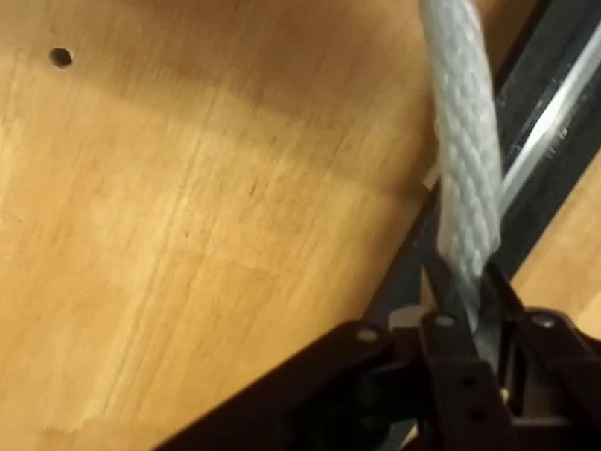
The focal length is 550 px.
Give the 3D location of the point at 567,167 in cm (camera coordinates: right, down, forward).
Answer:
(13.6, -3.0, 26.5)

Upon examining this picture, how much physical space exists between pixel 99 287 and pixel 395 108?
20.2 centimetres

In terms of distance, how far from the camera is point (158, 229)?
0.324 meters

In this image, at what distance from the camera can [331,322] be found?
1.217 feet

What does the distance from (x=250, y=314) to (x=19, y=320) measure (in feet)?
0.438

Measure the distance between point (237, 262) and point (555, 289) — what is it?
0.753 ft

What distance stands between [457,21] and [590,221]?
29.1cm

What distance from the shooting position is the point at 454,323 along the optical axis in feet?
0.402

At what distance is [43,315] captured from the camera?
13.52 inches

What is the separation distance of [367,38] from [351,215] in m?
0.104

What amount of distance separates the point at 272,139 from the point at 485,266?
177mm

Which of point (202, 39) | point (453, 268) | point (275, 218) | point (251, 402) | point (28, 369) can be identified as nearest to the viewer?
point (251, 402)

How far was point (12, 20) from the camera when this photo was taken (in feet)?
0.876

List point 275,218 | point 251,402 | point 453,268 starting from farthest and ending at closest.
point 275,218 > point 453,268 > point 251,402

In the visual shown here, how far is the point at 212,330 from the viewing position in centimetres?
36.3

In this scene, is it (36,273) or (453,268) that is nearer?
(453,268)

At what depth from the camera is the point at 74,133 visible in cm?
29.3

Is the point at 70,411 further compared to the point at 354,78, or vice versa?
the point at 70,411

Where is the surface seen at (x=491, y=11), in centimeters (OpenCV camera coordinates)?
(10.1, -11.3, 28.1)

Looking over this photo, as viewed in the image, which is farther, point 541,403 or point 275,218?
point 275,218

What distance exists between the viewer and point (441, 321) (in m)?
0.123

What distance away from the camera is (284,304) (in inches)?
14.15

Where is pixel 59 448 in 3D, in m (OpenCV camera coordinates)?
(-0.165, 0.155, 0.397)
